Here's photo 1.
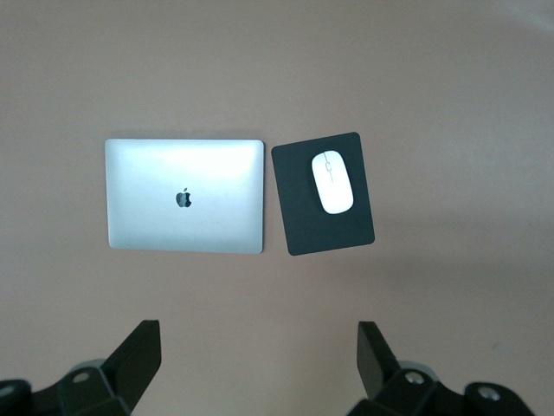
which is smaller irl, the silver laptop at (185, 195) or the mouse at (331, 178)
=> The mouse
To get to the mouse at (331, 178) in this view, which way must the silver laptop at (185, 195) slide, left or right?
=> Right
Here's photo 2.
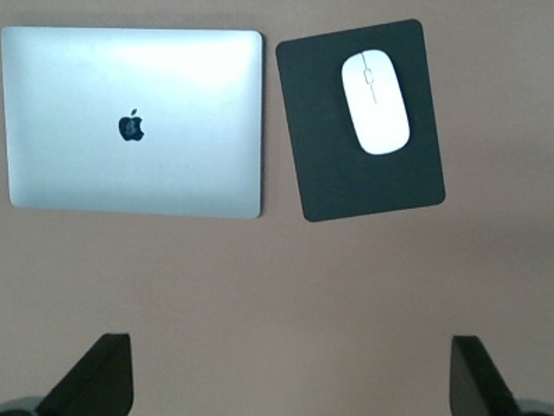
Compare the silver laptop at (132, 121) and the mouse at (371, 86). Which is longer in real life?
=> The silver laptop
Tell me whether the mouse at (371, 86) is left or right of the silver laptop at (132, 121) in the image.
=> Right
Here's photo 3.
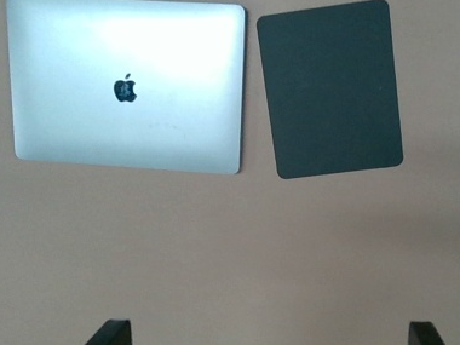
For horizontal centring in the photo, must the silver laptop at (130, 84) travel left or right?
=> Right
